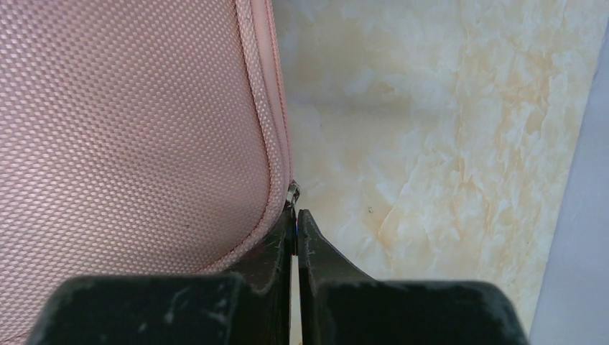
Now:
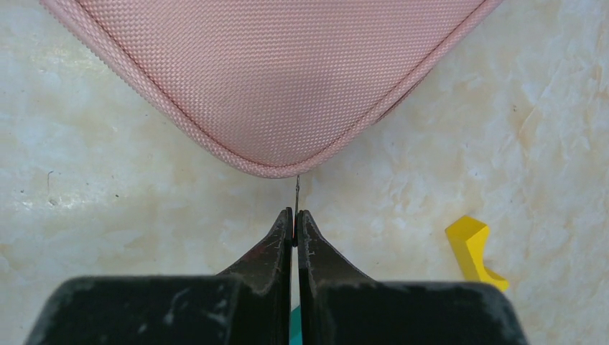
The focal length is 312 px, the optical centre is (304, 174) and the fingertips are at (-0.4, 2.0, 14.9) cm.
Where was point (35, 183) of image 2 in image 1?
out of view
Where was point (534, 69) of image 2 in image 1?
[389, 167]
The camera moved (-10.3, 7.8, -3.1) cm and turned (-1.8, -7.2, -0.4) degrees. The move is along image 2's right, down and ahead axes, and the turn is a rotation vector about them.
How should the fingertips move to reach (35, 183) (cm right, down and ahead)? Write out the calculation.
Same point in image 1: out of view, so can't triangulate
Depth: about 18.1 cm
Right of the camera: about -15.9 cm
Down from the camera: about 0.5 cm
Offset = (right, down, depth) - fingertips = (-15.9, 0.5, 18.1) - (-0.4, 2.0, 14.9) = (-15.5, -1.5, 3.2) cm
Between the fingers? no
